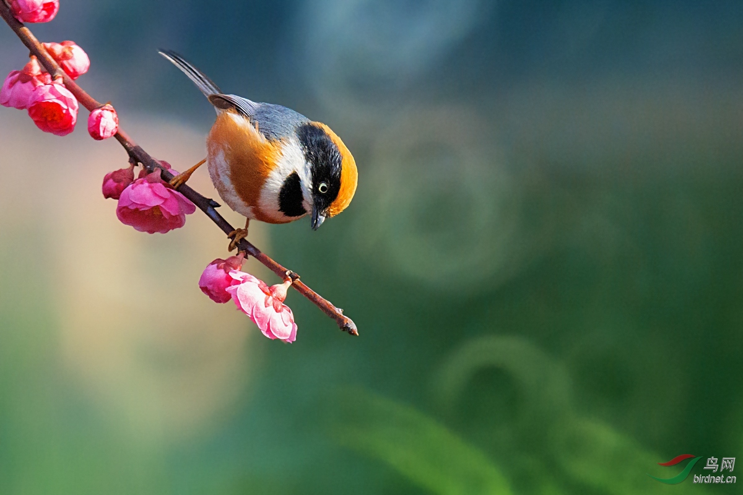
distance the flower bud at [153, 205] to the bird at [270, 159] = 0.06 metres
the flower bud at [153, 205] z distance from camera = 0.24 metres
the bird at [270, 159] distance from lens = 0.29 metres
